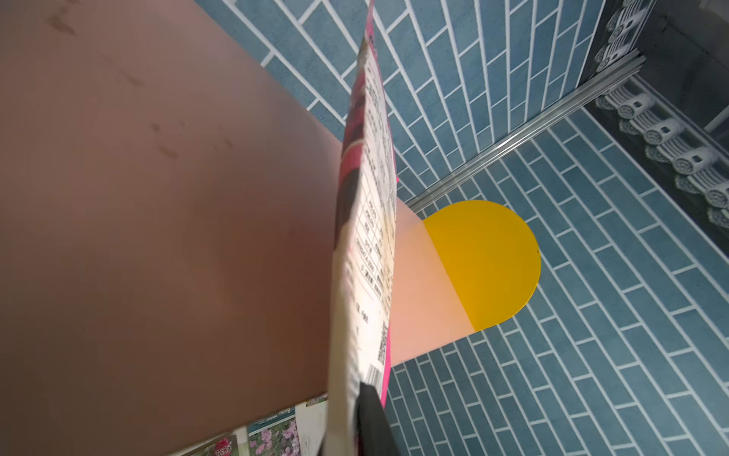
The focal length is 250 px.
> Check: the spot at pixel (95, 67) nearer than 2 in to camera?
no
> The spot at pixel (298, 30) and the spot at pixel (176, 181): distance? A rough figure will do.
13 in
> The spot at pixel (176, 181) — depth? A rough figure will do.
3 in
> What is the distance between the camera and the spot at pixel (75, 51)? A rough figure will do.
3 in
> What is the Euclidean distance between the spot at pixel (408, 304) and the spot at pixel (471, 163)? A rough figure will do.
26 in
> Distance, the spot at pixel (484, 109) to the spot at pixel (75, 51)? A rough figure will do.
26 in
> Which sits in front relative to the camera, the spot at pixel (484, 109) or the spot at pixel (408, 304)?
the spot at pixel (408, 304)
